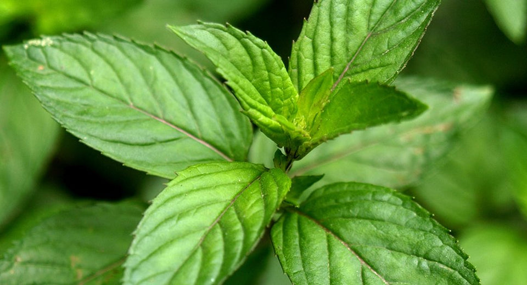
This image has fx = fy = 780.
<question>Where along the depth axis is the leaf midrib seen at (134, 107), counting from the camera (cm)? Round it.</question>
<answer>Around 15 cm</answer>
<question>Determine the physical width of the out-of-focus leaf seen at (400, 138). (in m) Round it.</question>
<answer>Around 0.02 m</answer>
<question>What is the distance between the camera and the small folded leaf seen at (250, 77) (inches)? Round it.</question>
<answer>Around 5 in</answer>
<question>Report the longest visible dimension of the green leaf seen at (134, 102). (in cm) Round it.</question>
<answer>Around 5 cm</answer>
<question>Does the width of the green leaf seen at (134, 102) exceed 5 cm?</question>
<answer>No</answer>
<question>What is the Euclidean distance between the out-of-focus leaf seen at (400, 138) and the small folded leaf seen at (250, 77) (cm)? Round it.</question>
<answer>Around 5 cm</answer>
